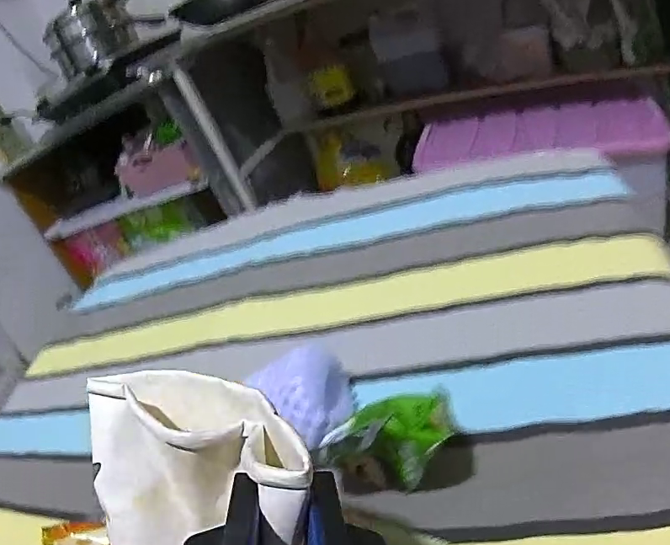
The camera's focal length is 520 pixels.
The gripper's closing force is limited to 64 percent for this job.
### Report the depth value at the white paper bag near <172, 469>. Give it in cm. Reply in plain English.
It's 12.2 cm away.

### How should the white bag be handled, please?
Gently, without crushing it

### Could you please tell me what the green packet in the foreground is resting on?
The striped table cover

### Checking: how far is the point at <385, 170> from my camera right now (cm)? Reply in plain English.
The point at <385, 170> sits about 134.9 cm away.

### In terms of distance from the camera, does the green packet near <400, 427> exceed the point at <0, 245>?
No

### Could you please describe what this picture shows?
A gripper is at a white bag over a table with a striped cover, with a lavender item and a green packet nearby and cluttered shelves in the background.

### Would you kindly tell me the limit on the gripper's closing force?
The closing force is limited to 64 percent.

